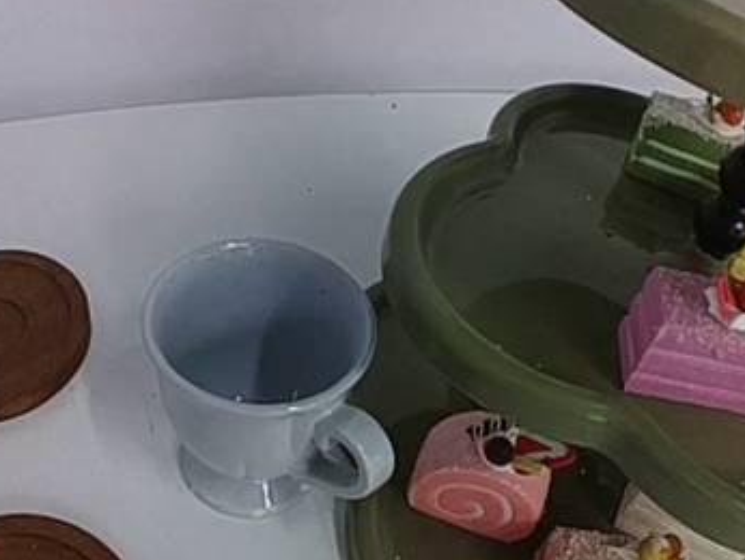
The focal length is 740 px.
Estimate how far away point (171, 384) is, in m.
0.238
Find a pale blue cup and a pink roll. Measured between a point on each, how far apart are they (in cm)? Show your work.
Pale blue cup: pixel (259, 367), depth ≈ 31.3 cm
Pink roll: pixel (481, 479), depth ≈ 30.1 cm
Offset in the image plane ≈ 10.7 cm
Depth offset = 31.3 - 30.1 = 1.2 cm
Straight-line distance = √(offset in the image plane² + depth offset²) = √(10.7² + 1.2²) = 10.8 cm
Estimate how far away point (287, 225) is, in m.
0.439
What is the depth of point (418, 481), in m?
0.312
